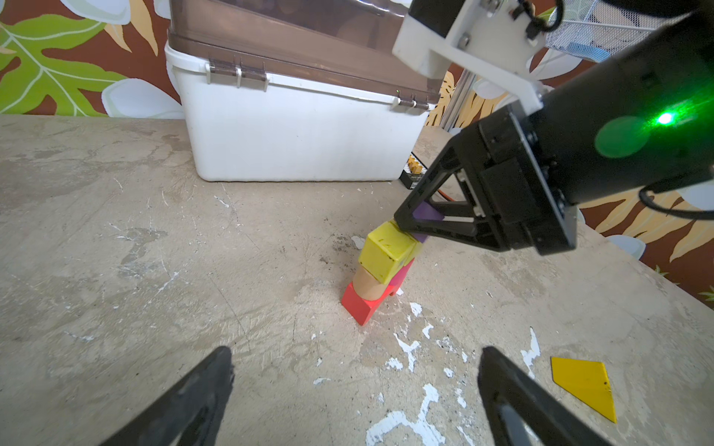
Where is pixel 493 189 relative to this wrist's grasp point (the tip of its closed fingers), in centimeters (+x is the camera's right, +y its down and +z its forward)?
(6.6, -6.5, 2.4)

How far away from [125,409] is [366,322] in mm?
173

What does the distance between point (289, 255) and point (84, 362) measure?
0.159m

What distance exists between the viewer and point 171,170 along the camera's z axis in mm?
315

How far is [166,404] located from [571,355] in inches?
14.59

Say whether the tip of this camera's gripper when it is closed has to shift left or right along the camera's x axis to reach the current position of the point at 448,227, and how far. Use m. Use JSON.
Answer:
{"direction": "right", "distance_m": 0.061}

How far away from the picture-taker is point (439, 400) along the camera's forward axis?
0.206 m

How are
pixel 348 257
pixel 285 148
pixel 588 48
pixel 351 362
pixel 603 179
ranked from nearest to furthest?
1. pixel 603 179
2. pixel 351 362
3. pixel 348 257
4. pixel 285 148
5. pixel 588 48

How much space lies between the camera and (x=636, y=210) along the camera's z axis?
538 mm

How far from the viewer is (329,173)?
37.0 cm

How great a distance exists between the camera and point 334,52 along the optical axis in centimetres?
27.5

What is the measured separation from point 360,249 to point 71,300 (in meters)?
0.249

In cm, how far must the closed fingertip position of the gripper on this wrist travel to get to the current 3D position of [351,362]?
12.9

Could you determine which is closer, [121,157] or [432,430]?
[432,430]

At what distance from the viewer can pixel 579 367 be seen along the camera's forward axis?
0.815 ft

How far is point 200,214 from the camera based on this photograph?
0.911 feet

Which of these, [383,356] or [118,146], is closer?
[383,356]

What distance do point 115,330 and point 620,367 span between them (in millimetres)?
495

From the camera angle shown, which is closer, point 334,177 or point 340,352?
point 340,352

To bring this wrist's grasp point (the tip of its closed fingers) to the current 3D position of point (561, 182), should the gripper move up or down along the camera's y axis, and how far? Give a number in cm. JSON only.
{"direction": "up", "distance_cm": 6.8}

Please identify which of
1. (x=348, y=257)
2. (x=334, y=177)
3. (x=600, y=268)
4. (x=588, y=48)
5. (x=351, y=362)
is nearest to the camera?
(x=351, y=362)

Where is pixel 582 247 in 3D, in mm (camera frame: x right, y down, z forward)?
(431, 48, 473)

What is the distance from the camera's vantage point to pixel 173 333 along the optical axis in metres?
0.187

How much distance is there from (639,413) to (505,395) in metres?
0.319

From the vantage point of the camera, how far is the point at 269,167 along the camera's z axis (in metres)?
0.328

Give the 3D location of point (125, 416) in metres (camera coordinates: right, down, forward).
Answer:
(-0.138, 0.110, 0.150)

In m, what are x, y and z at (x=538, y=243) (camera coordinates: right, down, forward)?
(0.082, 0.010, 0.113)
